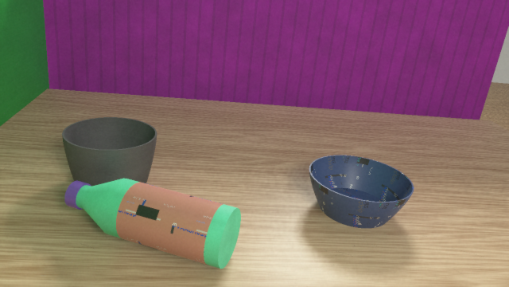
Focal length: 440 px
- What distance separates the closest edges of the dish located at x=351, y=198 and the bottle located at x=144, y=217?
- Approx. 121 mm
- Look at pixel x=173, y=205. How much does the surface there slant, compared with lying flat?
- Approx. 23°
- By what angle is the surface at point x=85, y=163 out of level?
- Approx. 82°
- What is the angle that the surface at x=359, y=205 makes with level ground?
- Approx. 73°
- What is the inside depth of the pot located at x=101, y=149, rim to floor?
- Approx. 66 mm
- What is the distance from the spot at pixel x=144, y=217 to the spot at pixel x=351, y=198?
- Approx. 237 mm
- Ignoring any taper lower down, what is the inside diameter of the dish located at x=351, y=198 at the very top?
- Approx. 131 mm
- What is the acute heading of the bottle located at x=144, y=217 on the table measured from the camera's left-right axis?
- Approx. 18°
